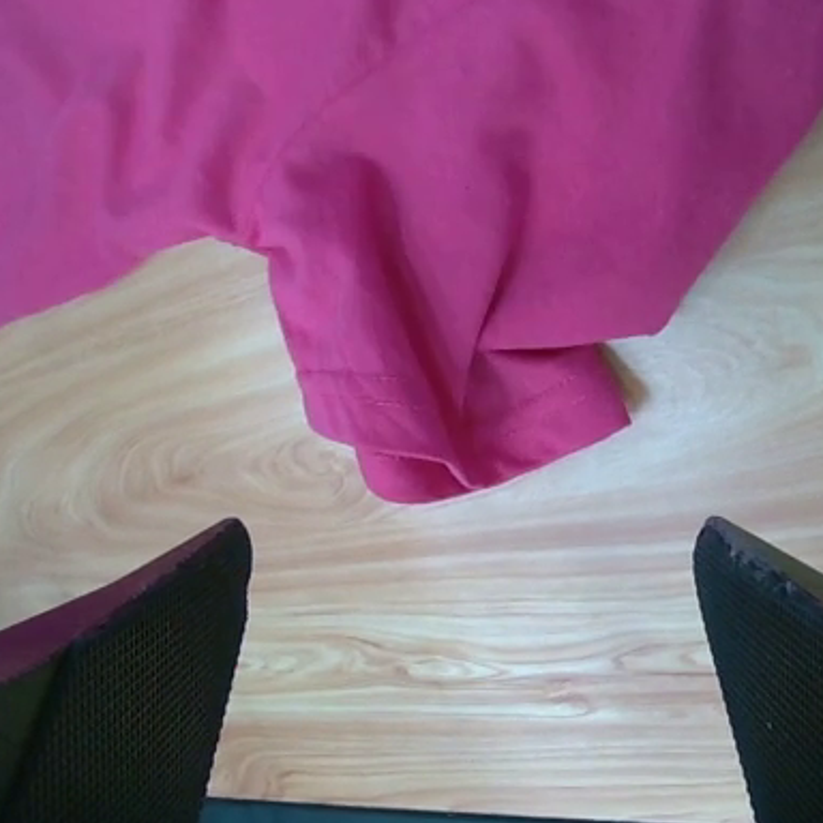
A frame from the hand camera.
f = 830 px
Gripper aimed at the sleeve at (449, 421), within 3.2 cm? nope
What distance is the sleeve at (449, 421) from the camera at? I need it in centimeters. about 24.9 cm
